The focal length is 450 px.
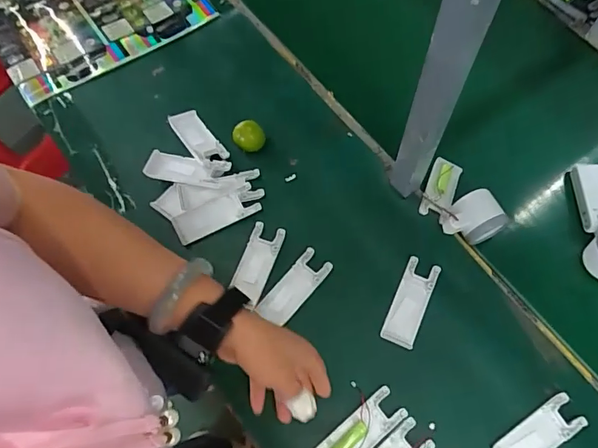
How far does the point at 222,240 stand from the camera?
0.587m

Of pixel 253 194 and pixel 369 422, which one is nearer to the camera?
pixel 369 422

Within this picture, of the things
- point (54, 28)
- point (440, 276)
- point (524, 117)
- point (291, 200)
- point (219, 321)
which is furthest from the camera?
point (54, 28)

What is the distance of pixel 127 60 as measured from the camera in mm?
722

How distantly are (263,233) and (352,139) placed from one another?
0.186 metres

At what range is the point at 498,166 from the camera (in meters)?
0.798

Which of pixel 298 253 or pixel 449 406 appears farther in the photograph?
pixel 298 253

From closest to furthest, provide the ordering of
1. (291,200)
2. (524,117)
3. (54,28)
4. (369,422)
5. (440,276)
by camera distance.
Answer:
(369,422)
(440,276)
(291,200)
(524,117)
(54,28)

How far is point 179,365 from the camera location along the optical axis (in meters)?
0.409

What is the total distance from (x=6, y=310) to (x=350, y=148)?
1.519 ft

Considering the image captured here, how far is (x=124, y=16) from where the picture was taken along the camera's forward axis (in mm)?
758

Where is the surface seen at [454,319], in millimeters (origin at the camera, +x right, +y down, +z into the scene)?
(185, 113, 517)

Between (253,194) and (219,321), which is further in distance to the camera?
(253,194)

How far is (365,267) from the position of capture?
21.60 inches

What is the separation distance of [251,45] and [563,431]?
26.41 inches

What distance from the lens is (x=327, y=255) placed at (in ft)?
1.823

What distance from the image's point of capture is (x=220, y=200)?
592mm

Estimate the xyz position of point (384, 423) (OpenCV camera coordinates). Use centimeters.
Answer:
(9.3, 21.6, 48.4)

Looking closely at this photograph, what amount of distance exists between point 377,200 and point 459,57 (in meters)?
0.255

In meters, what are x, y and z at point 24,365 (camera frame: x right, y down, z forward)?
(-0.137, 0.071, 0.244)

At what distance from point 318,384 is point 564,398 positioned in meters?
0.278

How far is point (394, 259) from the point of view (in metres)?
0.547

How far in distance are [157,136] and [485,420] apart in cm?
59.4
